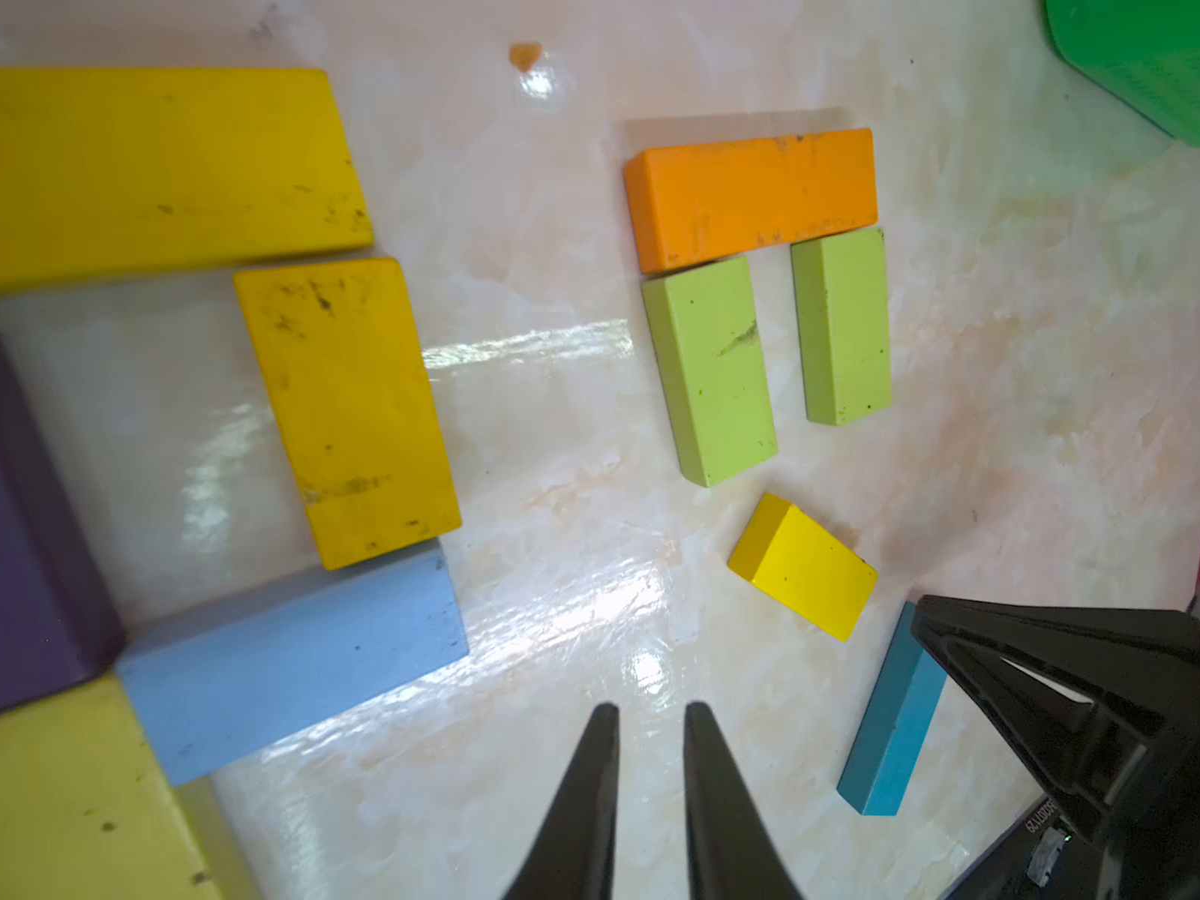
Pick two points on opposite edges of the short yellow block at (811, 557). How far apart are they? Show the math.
Actual size ≈ 2.9 cm
Edge pixels: (782, 604), (828, 532)
Apparent size = √((828 − 782)² + (604 − 532)²) = 85 px
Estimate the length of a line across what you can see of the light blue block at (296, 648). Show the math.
Actual size ≈ 3.1 cm
Edge pixels: (267, 585), (328, 718)
Apparent size = √((328 − 267)² + (718 − 585)²) = 146 px
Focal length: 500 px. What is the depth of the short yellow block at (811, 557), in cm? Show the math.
Distance = focal length × actual size ÷ apparent size = 500 × 2.9 ÷ 85 = 17.1 cm
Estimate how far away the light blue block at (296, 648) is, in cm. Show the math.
Distance = focal length × actual size ÷ apparent size = 500 × 3.1 ÷ 146 = 10.6 cm
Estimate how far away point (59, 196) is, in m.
0.082
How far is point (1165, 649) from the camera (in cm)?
15.7
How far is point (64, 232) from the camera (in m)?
0.083
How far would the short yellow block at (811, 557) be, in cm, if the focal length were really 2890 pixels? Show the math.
Distance = focal length × actual size ÷ apparent size = 2890 × 2.9 ÷ 85 = 98.6 cm
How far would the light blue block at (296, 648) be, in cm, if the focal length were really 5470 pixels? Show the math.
Distance = focal length × actual size ÷ apparent size = 5470 × 3.1 ÷ 146 = 116.1 cm
